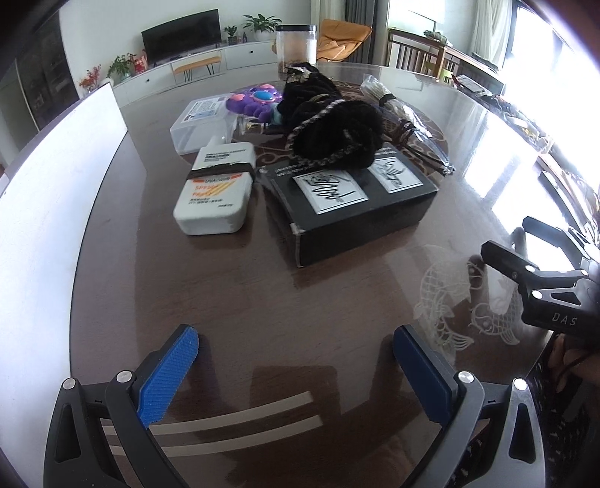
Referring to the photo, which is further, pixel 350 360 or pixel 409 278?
pixel 409 278

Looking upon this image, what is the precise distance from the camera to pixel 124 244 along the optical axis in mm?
143

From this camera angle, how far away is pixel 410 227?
156mm

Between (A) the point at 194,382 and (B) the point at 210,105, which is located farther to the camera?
(B) the point at 210,105

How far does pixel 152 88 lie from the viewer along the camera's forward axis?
1.795 metres

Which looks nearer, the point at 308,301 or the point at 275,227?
the point at 308,301

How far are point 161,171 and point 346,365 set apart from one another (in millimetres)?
228

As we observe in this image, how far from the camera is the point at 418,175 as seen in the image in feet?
0.452

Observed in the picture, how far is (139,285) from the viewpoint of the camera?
0.408 feet

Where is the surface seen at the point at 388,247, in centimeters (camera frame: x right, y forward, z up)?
(5.8, 14.5, -0.2)

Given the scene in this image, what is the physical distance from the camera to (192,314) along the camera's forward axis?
116 mm

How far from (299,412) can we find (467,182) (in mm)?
261

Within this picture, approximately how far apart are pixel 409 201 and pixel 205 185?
0.136m

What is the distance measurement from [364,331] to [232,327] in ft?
0.231

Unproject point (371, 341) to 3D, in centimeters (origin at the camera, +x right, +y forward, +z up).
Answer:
(3.8, 11.0, -5.1)

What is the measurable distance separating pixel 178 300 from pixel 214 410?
0.066m

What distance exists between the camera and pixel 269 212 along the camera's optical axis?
6.25 inches

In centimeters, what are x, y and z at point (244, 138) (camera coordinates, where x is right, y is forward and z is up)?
(-5.7, 22.0, 11.1)

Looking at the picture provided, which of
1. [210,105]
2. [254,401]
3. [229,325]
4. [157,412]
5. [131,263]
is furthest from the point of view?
[210,105]

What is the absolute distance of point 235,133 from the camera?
228 millimetres

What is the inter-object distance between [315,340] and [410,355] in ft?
0.159

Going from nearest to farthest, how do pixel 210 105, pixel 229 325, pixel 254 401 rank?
pixel 254 401 → pixel 229 325 → pixel 210 105

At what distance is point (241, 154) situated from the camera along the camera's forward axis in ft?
0.559
